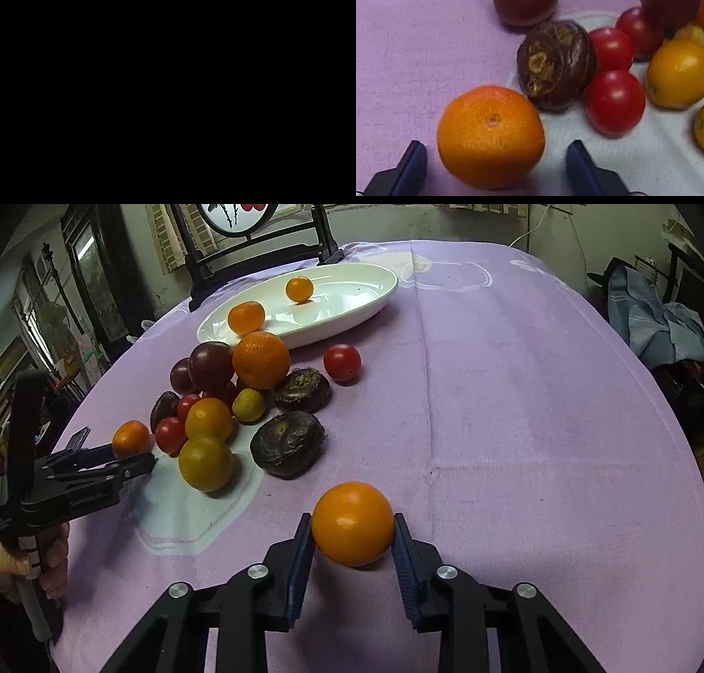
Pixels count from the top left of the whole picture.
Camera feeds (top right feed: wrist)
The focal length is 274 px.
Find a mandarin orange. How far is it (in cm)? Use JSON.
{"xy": [490, 136], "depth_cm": 9.6}
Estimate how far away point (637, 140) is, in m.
0.122
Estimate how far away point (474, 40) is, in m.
0.161
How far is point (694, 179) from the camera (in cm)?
10.6
